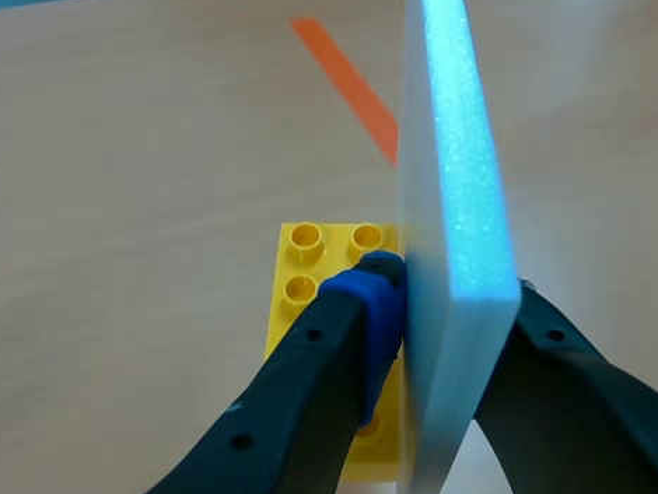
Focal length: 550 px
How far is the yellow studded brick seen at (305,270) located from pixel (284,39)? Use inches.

10.2 in

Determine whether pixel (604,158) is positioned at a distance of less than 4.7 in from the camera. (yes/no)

no

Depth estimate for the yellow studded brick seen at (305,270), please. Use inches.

6.5 in

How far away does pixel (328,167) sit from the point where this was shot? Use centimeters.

29.1 cm

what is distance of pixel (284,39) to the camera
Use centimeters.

37.8 cm

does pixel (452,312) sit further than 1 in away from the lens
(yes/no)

yes

